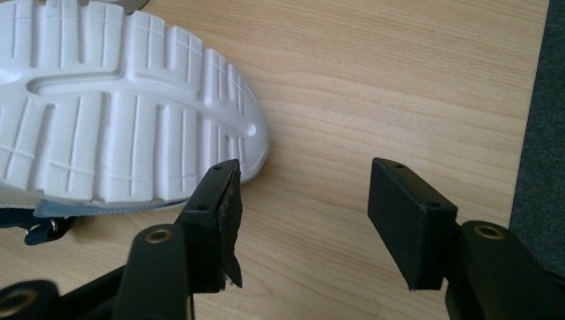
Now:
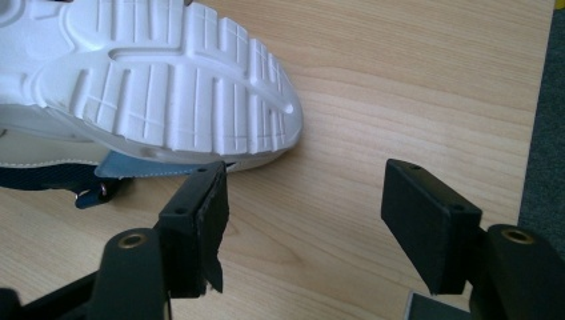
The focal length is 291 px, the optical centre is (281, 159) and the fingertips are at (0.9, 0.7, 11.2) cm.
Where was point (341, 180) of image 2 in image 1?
[315, 202]
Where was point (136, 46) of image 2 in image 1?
[62, 72]
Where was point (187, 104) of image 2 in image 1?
[123, 143]
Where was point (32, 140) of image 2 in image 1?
out of view
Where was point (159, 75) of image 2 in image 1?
[90, 108]
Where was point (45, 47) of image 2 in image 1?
out of view
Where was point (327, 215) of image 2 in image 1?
[300, 241]
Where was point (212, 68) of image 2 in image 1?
[157, 92]
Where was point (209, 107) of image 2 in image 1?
[152, 142]
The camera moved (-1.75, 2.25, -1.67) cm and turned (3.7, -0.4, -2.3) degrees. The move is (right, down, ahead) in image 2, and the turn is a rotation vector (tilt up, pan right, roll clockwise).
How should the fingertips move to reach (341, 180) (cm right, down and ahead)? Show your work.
Same point in image 1: (315, 202)
Lens distortion: small
Without the rotation = (315, 202) rotated by (-3.7, 0.4, 2.3) degrees = (315, 223)
Parallax in y = 223 - 180 = 43 px
Pixels from centre = 223 - 159 = 64 px
Depth = (focal length × move down - pixels from centre × move ahead) / parallax = (291 × 2.25 - 64 × (-1.67)) / 43 = (654.75 - (-106.88)) / 43 = 761.63 / 43 = 17.7 cm
Right of the camera = (x - centre x) × depth / focal length = (341 - 281) × 17.7 / 291 = 3.6 cm
Down from the camera = (y - centre y) × depth / focal length = (180 - 159) × 17.7 / 291 = 1.3 cm
Offset = (right, down, depth) - fingertips = (3.6, 1.3, 17.7) - (0.9, 0.7, 11.2) = (2.7, 0.6, 6.5) cm
Is that point where the fingertips would close? no
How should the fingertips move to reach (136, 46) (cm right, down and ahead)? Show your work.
Same point in image 1: (62, 72)
Lens distortion: small
Without the rotation = (62, 72) rotated by (-3.7, 0.4, 2.3) degrees = (72, 84)
Parallax in x = 72 - 136 = -64 px
Pixels from centre = 72 - 281 = -209 px
Depth = (focal length × move right - pixels from centre × move ahead) / parallax = (291 × (-1.75) - (-209) × (-1.67)) / (-64) = (-509.25 - 349.03) / (-64) = -858.28 / (-64) = 13.4 cm
Right of the camera ≈ -6.8 cm
Down from the camera ≈ -5.3 cm
Offset = (right, down, depth) - fingertips = (-6.8, -5.3, 13.4) - (0.9, 0.7, 11.2) = (-7.7, -6.0, 2.2) cm
Is that point where the fingertips would close? no
